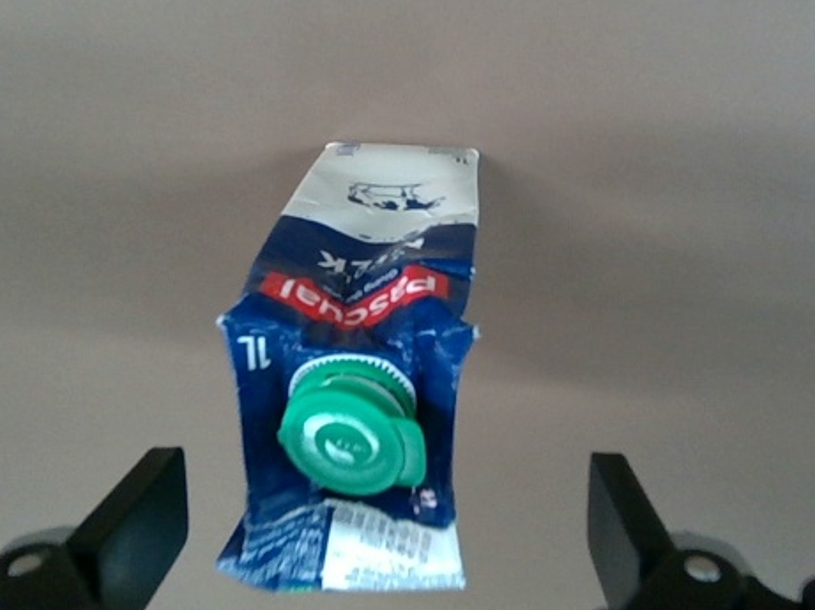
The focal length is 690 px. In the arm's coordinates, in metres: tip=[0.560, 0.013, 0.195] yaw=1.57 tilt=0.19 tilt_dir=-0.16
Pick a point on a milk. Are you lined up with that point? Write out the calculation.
Milk: at (361, 326)
Going straight down, the gripper lands at: (394, 469)
Error right in the picture ≈ -0.009 m
Error up in the picture ≈ 0.028 m
Picture right, in the arm's axes = (cos(yaw), sin(yaw)) = (cos(1.57), sin(1.57)) = (0.001, 1.000)
Picture up, in the arm's axes = (-sin(yaw), cos(yaw)) = (-1.000, 0.001)
Move = error right * picture right + error up * picture up = -0.009 * (0.001, 1.000) + 0.028 * (-1.000, 0.001) = (-0.028, -0.009) m
Target = tip + move = (0.560, 0.013) + (-0.028, -0.009) = (0.532, 0.004) m
Length of the move = sqrt((-0.028)^2 + (-0.009)^2) = 0.029 m
Lined up (within 0.02 m)? 0.029 >= 0.02, so no
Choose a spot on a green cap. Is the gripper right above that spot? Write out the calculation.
Green cap: at (349, 439)
Going straight down, the gripper lands at: (394, 469)
Error right in the picture ≈ -0.010 m
Error up in the picture ≈ 0.012 m
Picture right, in the arm's axes = (cos(yaw), sin(yaw)) = (cos(1.57), sin(1.57)) = (0.001, 1.000)
Picture up, in the arm's axes = (-sin(yaw), cos(yaw)) = (-1.000, 0.001)
Move = error right * picture right + error up * picture up = -0.010 * (0.001, 1.000) + 0.012 * (-1.000, 0.001) = (-0.012, -0.010) m
Target = tip + move = (0.560, 0.013) + (-0.012, -0.010) = (0.548, 0.003) m
Length of the move = sqrt((-0.012)^2 + (-0.010)^2) = 0.016 m
Lined up (within 0.02 m)? 0.016 < 0.02, so yes
